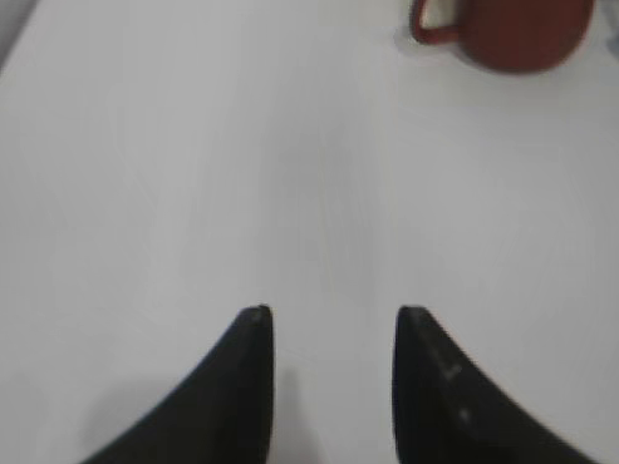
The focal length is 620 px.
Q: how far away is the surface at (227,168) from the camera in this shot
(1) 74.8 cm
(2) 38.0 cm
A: 2
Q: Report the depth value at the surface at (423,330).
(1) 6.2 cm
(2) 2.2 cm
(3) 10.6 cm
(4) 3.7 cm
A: 3
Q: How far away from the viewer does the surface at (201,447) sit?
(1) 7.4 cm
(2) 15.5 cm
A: 1
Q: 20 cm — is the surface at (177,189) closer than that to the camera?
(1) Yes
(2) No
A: 2
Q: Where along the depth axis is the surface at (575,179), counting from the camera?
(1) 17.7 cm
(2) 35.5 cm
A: 2
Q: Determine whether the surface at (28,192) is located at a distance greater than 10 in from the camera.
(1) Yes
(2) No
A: 1
